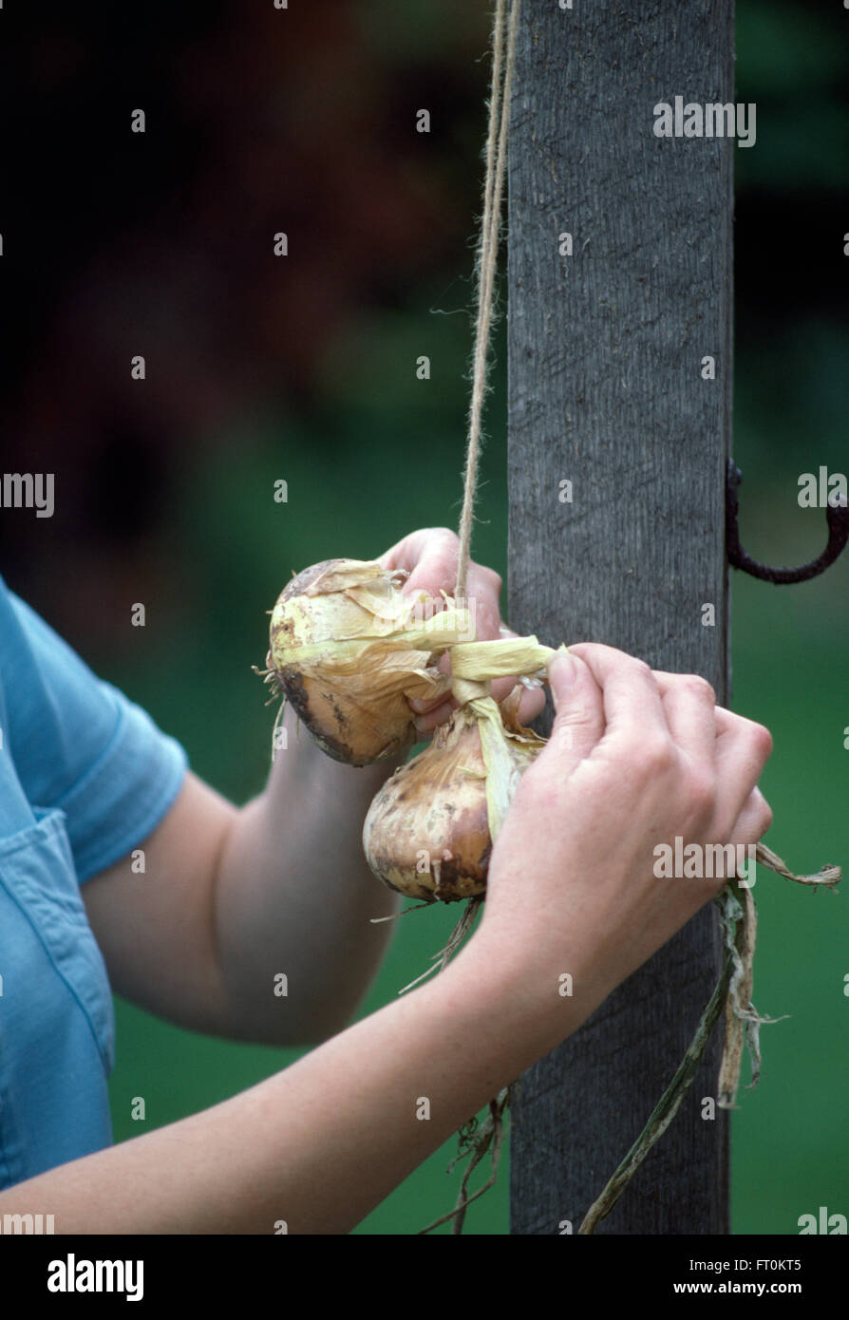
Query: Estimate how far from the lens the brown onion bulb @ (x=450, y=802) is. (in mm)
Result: About 739 mm.
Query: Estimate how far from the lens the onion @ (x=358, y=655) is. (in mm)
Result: About 762 mm.
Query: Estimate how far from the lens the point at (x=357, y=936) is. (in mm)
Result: About 1004 mm.
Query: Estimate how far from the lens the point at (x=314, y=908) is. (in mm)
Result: About 984 mm.
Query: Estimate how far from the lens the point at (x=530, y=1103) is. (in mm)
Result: About 845 mm.
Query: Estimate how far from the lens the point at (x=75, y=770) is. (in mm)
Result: About 1031 mm.
